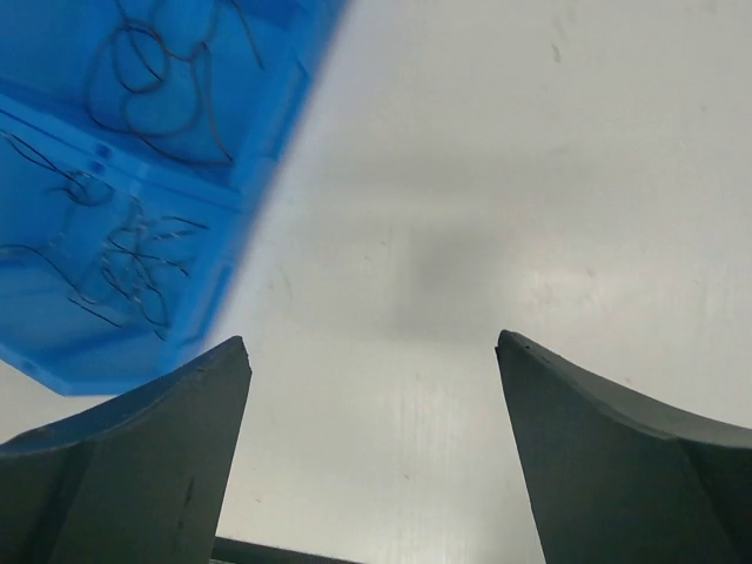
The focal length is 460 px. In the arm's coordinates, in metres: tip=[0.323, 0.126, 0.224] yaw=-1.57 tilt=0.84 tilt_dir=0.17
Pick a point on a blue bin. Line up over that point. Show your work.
Blue bin: at (119, 263)
Going straight down, the gripper lands at: (428, 294)
Error right in the image ≈ -0.270 m
Error up in the image ≈ 0.025 m
Image right, in the arm's axes = (cos(yaw), sin(yaw)) = (cos(-1.57), sin(-1.57)) = (0.001, -1.000)
Image up, in the arm's axes = (-sin(yaw), cos(yaw)) = (1.000, 0.001)
Move = error right · image right + error up · image up = -0.270 · (0.001, -1.000) + 0.025 · (1.000, 0.001) = (0.025, 0.270) m
Target = tip + move = (0.323, 0.126) + (0.025, 0.270) = (0.348, 0.396) m
Distance to move = √(0.025² + 0.270²) = 0.271 m
Lined up before moving (within 0.02 m)? 0.271 ≥ 0.02, so no
